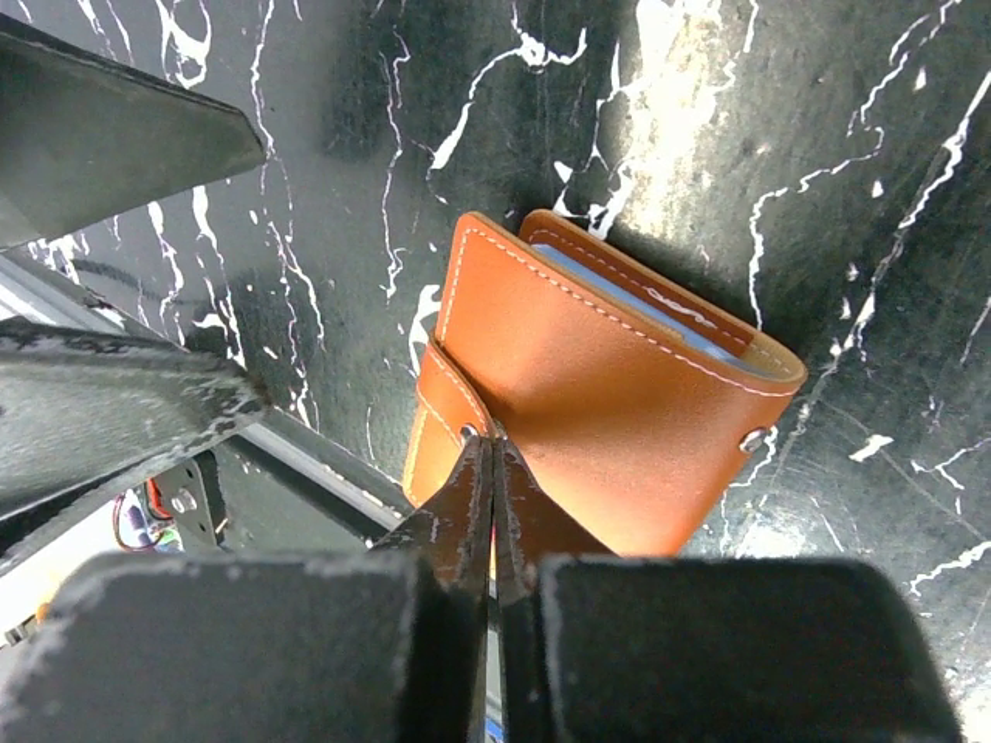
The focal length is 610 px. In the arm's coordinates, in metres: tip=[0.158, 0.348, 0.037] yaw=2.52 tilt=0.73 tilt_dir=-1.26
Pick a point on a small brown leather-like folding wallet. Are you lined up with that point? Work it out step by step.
Small brown leather-like folding wallet: at (635, 395)
Going straight down, the gripper lands at: (550, 413)
Offset right in the image ≈ 0.032 m
Offset up in the image ≈ 0.024 m
Image right, in the arm's axes = (cos(yaw), sin(yaw)) = (cos(2.52), sin(2.52)) = (-0.813, 0.582)
Image up, in the arm's axes = (-sin(yaw), cos(yaw)) = (-0.582, -0.813)
Move = offset right * image right + offset up * image up = 0.032 * (-0.813, 0.582) + 0.024 * (-0.582, -0.813) = (-0.040, -0.001) m
Target = tip + move = (0.158, 0.348) + (-0.040, -0.001) = (0.118, 0.347) m
Distance to move = sqrt((-0.040)^2 + (-0.001)^2) = 0.040 m
Lined up (within 0.02 m)? 0.040 >= 0.02, so no
